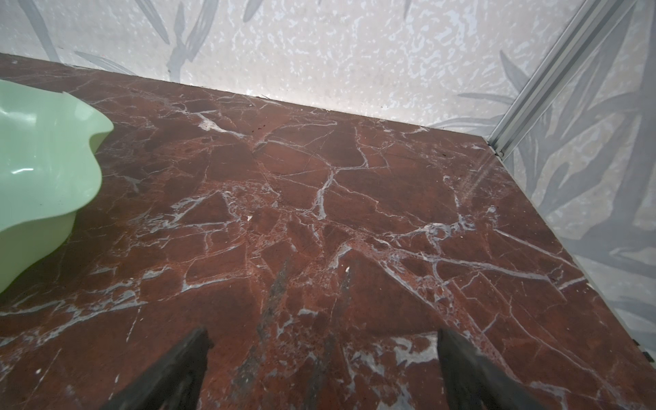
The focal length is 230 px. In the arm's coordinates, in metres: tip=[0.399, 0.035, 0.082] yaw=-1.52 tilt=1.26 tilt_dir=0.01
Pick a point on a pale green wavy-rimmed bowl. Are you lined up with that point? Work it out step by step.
Pale green wavy-rimmed bowl: pixel (53, 130)
Spot straight below the gripper: (302, 380)
Error right in the picture ≈ -0.229 m
Error up in the picture ≈ 0.157 m
Picture right, in the arm's axes = (cos(yaw), sin(yaw)) = (cos(-1.52), sin(-1.52)) = (0.051, -0.999)
Picture up, in the arm's axes = (-sin(yaw), cos(yaw)) = (0.999, 0.051)
Move = error right × picture right + error up × picture up = -0.229 × (0.051, -0.999) + 0.157 × (0.999, 0.051) = (0.145, 0.237) m
Goal = tip + move = (0.399, 0.035) + (0.145, 0.237) = (0.544, 0.272) m
Distance to move = √(0.145² + 0.237²) = 0.278 m
Lined up (within 0.02 m)? 0.278 ≥ 0.02, so no
